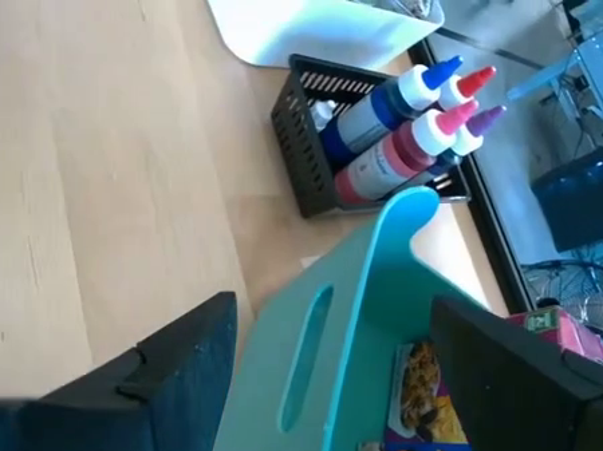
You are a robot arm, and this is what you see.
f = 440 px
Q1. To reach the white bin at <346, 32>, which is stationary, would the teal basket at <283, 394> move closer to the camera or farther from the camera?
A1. farther

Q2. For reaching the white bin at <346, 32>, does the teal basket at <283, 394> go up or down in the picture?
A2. up

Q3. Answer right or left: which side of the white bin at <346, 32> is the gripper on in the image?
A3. left

